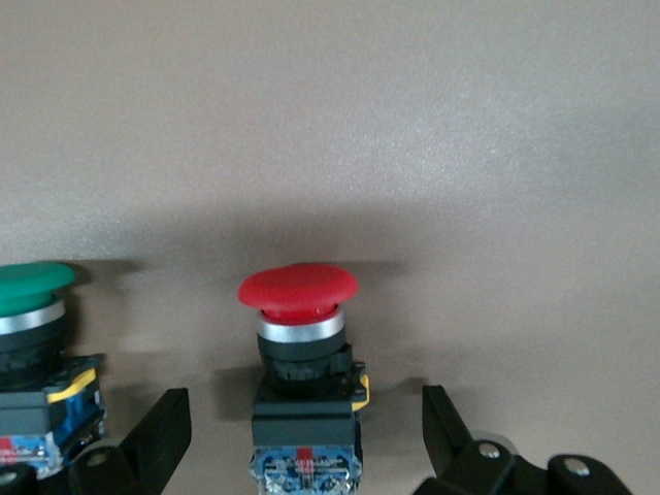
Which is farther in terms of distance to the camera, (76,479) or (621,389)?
(621,389)

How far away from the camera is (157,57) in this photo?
143 millimetres

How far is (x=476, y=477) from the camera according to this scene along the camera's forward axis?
93 mm

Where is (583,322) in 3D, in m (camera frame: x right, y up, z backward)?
(0.094, -0.028, -0.149)

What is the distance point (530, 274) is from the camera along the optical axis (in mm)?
147

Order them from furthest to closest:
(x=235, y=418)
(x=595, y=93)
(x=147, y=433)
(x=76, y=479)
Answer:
(x=235, y=418) → (x=595, y=93) → (x=147, y=433) → (x=76, y=479)

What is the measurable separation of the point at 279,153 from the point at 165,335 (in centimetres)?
8.4

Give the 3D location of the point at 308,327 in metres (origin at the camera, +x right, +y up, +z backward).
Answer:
(-0.007, -0.025, -0.127)

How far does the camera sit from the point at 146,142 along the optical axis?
148 millimetres

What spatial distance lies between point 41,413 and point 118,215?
0.239 ft

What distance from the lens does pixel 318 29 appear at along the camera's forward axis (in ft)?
0.458

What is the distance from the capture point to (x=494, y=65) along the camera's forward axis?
13.9cm

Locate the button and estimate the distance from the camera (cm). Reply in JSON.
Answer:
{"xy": [299, 294], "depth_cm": 12.6}

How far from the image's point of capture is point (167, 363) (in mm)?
158

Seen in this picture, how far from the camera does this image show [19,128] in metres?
0.149

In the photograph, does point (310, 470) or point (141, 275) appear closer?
point (310, 470)

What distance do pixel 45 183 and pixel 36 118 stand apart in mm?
24

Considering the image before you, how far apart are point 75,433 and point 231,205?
0.101 metres
